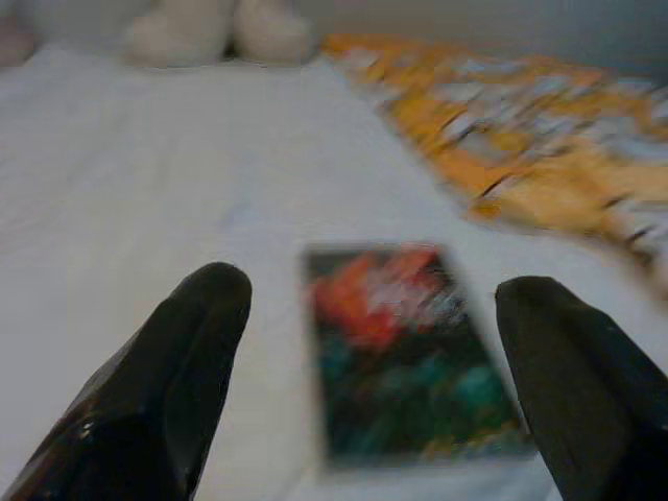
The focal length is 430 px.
the book at x=402, y=351 z-depth:
326 mm.
pixel x=446, y=461 depth value:
268 mm.
less depth (pixel x=86, y=391 vs pixel x=203, y=238):
Pixel x=86, y=391.
nearer to lens (pixel x=426, y=453 / pixel x=216, y=401):
Pixel x=216, y=401.
pixel x=462, y=451 camera distance:
273 mm.
the book at x=402, y=351 to pixel x=462, y=451 straight line:
81 mm.
pixel x=195, y=315 distance from viewpoint:
74 mm.
